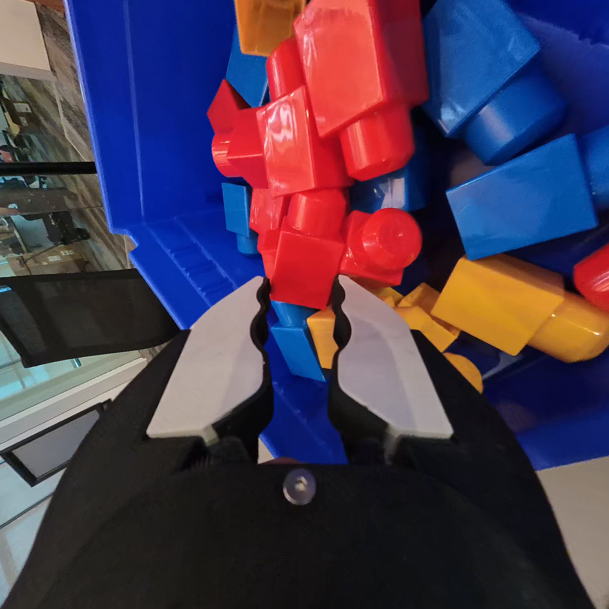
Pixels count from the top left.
> please estimate depth for point 247,276
0.223 m
> What's the distance from my viewpoint to point 302,78?
0.107 m
> Need depth of point 9,272 from the camera.
4.512 m
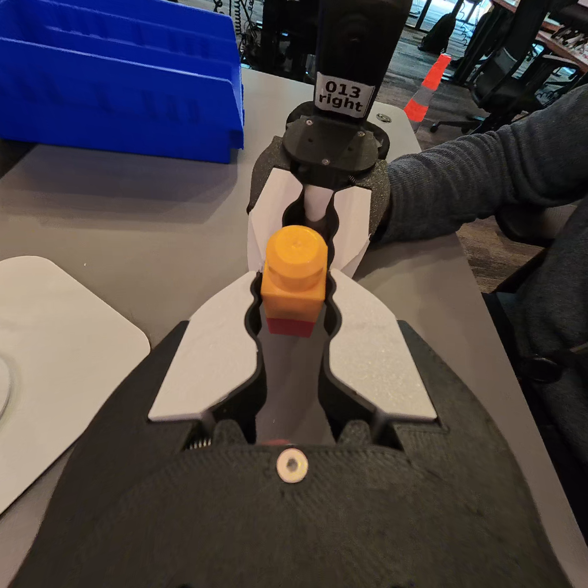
> please estimate depth for point 183,511
0.043 m
> What's the distance from my viewpoint to point 171,30?
0.362 m
> Need depth of point 65,394 from the camera.
0.179 m
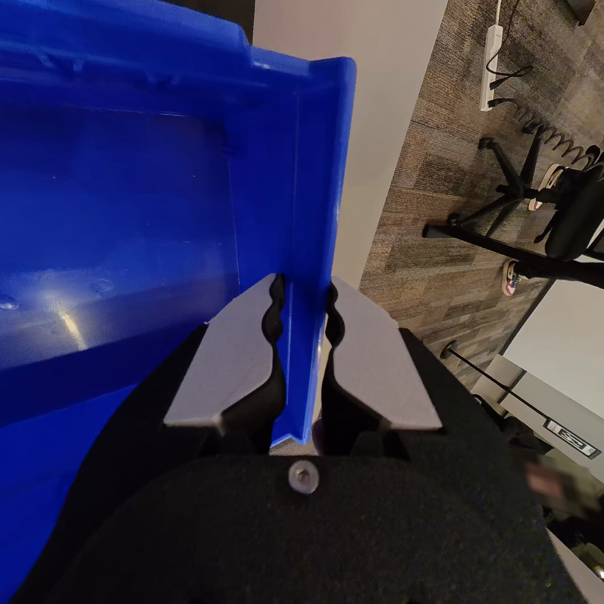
> please estimate depth for point 152,122
0.133 m
> What's the distance from my viewpoint to point 473,301?
2.378 m
> Need depth of point 226,416 from the camera.
0.063 m
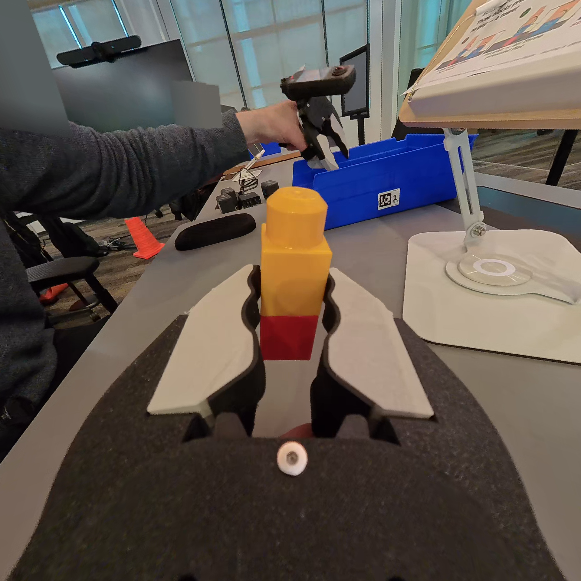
> please estimate depth for point 551,42
0.146 m
> What's the distance from my viewpoint to point 145,119?
3.035 m
> Need depth of point 362,16 from the camera.
3.851 m
